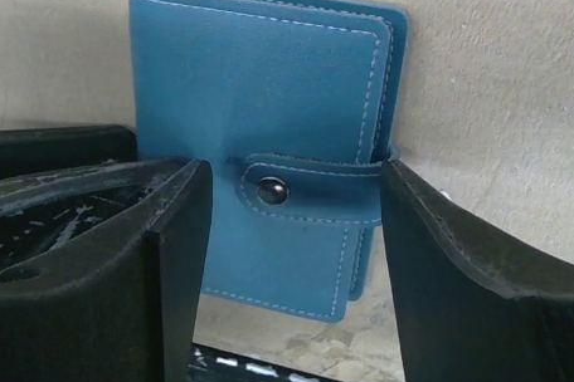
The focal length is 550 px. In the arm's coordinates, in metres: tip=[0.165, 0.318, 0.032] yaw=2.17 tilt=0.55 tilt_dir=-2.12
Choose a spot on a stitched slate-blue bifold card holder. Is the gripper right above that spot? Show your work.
Stitched slate-blue bifold card holder: at (266, 65)
Where the gripper would land: (298, 165)
Gap right in the image ≈ -0.010 m
Gap up in the image ≈ 0.028 m
Image right, in the arm's axes = (cos(yaw), sin(yaw)) = (cos(2.17), sin(2.17)) = (-0.564, 0.826)
Image up, in the arm's axes = (-sin(yaw), cos(yaw)) = (-0.826, -0.564)
Move = gap right · image right + gap up · image up = -0.010 · (-0.564, 0.826) + 0.028 · (-0.826, -0.564) = (-0.017, -0.024) m
Target = tip + move = (0.165, 0.318) + (-0.017, -0.024) = (0.148, 0.294) m
Length of the move = √((-0.017)² + (-0.024)²) = 0.029 m
Lined up (within 0.02 m)? 0.029 ≥ 0.02, so no
